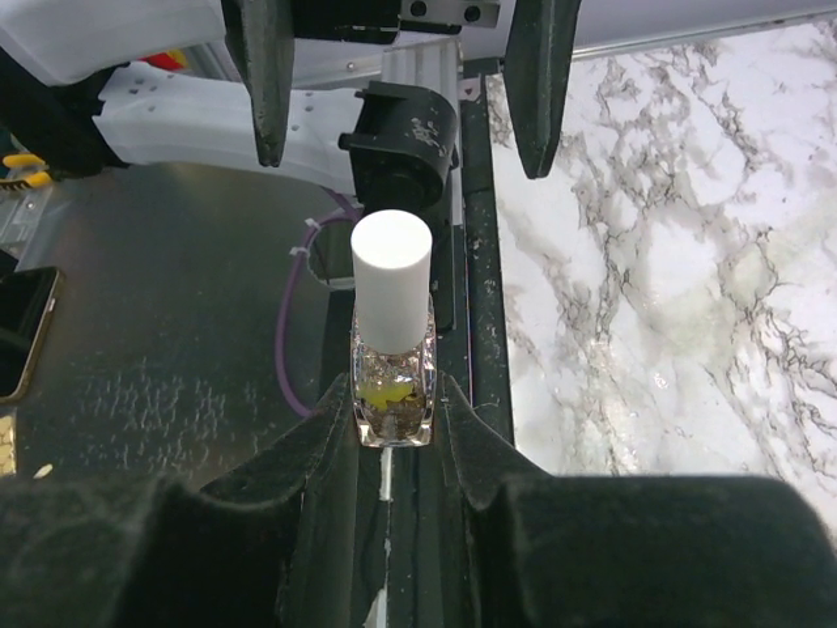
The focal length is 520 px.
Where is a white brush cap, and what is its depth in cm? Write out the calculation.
Position in the image: (390, 241)
Edge pixels: (355, 282), (428, 282)
Apparent size = 428 - 355 = 73 px
True size ≈ 1.4 cm
Depth = focal length × true size / apparent size = 520 × 1.4 / 73 = 10.0 cm
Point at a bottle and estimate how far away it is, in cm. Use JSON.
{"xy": [394, 330], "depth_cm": 11.0}
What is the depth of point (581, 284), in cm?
42.6
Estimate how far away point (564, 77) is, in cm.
13.5
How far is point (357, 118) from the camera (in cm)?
35.9
